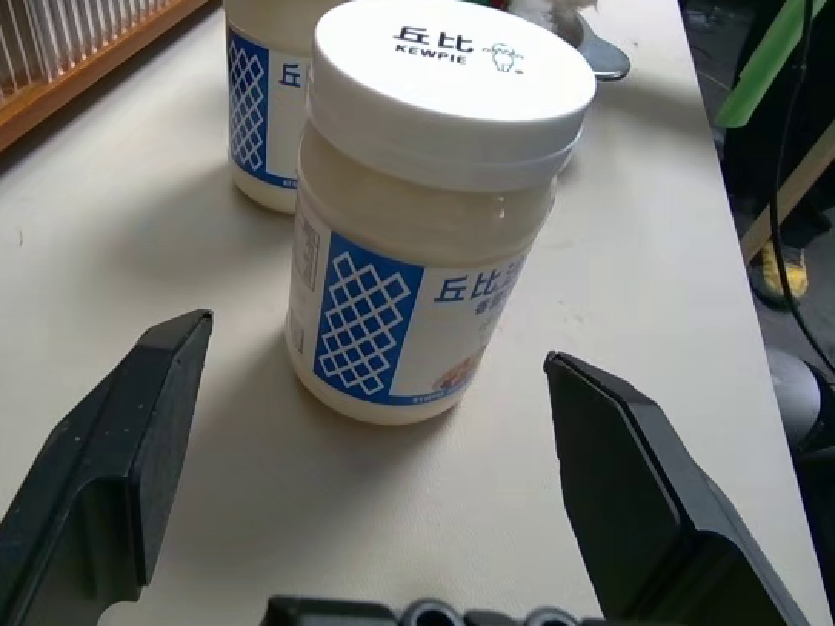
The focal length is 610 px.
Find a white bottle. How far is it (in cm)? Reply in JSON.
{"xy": [446, 105], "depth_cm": 11.5}
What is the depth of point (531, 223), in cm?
13.7
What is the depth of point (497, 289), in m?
0.145
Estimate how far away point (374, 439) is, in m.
0.173
